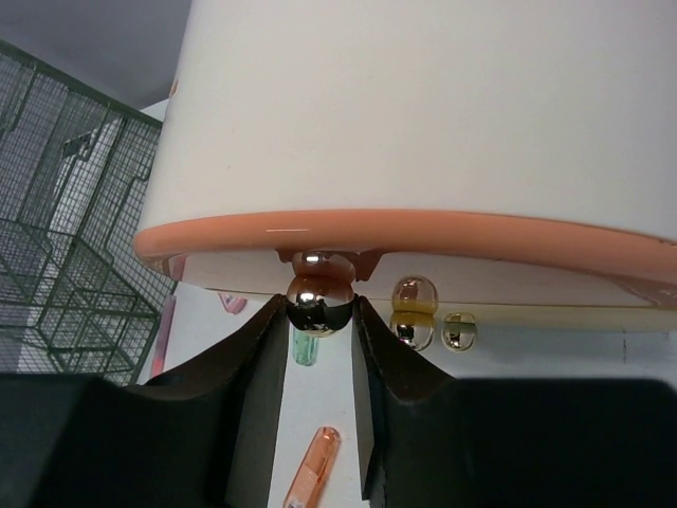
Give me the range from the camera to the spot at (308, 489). 35.2 centimeters
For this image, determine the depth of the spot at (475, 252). 8.6 centimeters
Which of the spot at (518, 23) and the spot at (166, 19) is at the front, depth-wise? the spot at (518, 23)
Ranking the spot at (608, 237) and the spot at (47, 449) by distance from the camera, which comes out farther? the spot at (608, 237)
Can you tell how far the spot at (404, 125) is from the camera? 9.0 centimeters
